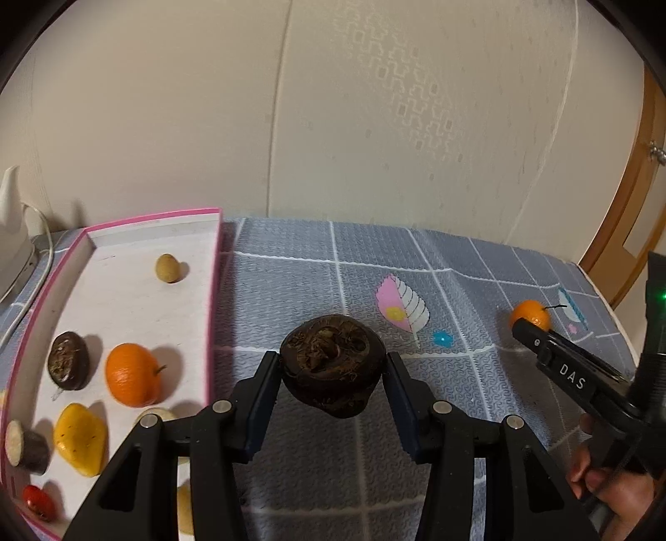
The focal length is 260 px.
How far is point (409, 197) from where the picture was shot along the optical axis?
0.30 m

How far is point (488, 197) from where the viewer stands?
312 millimetres

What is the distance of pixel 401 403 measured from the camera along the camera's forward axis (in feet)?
0.27

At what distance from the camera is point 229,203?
0.923 feet

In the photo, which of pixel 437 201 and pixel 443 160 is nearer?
pixel 443 160

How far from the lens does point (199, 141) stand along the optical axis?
22.2cm

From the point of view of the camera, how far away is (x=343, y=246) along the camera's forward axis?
0.27m

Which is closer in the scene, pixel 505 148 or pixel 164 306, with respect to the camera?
pixel 164 306

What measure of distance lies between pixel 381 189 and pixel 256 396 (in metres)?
0.28

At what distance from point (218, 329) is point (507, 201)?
424 mm

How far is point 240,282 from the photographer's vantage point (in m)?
0.21

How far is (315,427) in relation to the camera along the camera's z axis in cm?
13.0

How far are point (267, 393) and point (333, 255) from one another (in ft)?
0.60

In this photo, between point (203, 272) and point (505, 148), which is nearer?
point (203, 272)

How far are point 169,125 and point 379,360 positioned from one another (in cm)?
30.7

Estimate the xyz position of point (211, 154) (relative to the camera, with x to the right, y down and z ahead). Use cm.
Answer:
(-13.5, -15.2, 23.6)

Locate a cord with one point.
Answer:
(50,251)

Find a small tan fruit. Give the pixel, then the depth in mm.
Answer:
(167, 269), 183 mm

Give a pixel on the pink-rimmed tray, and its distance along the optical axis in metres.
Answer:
(187,308), 0.175 metres

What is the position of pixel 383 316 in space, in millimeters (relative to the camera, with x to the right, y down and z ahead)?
(42, 21, 203)
